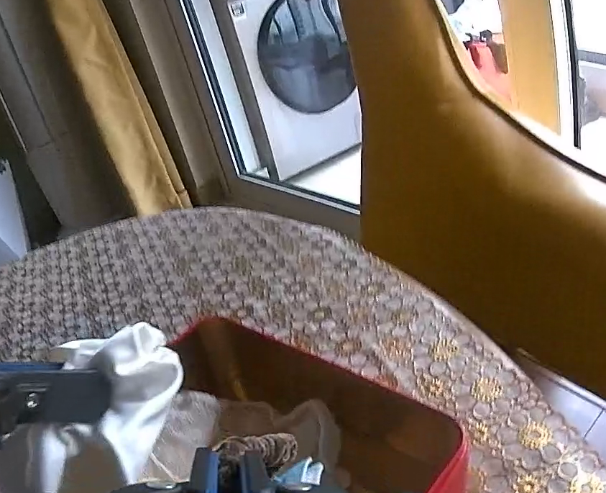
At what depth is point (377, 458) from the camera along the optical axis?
10.21 inches

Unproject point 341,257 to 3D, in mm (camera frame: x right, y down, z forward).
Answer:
(34, 9, 464)

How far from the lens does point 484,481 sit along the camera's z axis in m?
0.248

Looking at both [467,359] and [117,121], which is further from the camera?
[117,121]

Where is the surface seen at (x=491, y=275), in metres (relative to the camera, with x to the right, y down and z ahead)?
(0.233, 0.029, 0.636)

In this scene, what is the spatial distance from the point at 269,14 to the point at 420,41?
120.3 centimetres

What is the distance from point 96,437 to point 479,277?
0.567 meters

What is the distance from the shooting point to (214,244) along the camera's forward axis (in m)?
0.540

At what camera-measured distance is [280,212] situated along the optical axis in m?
1.588

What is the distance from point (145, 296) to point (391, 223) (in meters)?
0.411

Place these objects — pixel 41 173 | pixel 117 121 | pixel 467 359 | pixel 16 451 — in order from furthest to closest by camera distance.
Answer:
pixel 41 173, pixel 117 121, pixel 467 359, pixel 16 451

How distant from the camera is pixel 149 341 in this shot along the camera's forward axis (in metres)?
0.199

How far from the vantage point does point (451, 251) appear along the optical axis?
684mm

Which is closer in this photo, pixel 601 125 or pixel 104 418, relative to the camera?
pixel 104 418

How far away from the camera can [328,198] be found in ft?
4.744

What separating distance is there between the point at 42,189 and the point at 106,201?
0.843 feet

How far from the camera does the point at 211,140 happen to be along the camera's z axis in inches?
67.06

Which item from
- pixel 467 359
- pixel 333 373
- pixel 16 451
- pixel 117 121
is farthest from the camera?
pixel 117 121

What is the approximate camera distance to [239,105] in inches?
68.33

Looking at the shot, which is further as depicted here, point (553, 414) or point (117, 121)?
point (117, 121)

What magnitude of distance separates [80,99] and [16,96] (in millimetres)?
270

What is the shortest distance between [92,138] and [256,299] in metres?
1.440

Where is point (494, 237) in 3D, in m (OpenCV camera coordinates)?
(0.231, -0.016, 0.618)
